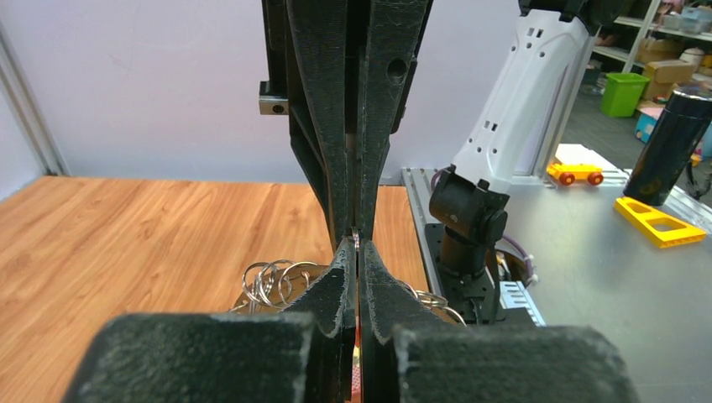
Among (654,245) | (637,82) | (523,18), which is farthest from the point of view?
(637,82)

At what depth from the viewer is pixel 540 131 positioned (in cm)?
73.2

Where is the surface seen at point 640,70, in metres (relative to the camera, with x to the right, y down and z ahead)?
(2.969, -1.442, 3.838)

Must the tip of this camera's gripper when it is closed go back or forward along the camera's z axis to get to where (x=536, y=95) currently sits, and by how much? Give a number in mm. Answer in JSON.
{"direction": "forward", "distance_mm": 239}

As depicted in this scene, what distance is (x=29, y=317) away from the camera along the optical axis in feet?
1.381

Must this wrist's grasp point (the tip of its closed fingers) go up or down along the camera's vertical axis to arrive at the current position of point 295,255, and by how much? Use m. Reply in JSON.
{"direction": "down", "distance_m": 0.057}

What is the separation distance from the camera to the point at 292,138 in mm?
193

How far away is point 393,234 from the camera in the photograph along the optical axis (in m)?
0.589

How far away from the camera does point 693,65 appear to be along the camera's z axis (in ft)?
11.302

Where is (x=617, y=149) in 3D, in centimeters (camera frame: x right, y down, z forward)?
(208.6, -45.7, 294.2)

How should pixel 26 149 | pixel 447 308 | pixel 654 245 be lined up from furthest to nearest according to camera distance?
pixel 26 149 → pixel 654 245 → pixel 447 308

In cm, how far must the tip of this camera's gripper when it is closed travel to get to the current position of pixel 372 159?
3.7

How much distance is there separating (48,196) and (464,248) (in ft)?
2.336

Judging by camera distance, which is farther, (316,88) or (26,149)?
(26,149)

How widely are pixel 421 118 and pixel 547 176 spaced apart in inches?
12.00

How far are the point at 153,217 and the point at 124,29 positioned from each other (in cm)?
33.5

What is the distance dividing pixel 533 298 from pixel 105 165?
2.773ft

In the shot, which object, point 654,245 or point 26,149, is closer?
point 654,245

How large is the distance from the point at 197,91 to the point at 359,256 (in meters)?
0.683

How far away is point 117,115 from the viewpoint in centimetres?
70.4

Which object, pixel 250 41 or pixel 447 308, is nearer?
pixel 447 308

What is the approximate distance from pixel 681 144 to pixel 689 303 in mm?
312

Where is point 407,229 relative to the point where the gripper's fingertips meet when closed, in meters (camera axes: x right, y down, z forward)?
(0.076, 0.024, 0.454)

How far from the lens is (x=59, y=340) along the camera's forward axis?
1.307 ft

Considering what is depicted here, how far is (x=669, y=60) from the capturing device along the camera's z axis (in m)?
3.600

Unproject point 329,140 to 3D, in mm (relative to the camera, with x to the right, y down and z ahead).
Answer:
(-13, -25, 144)

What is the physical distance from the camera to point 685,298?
0.492 meters
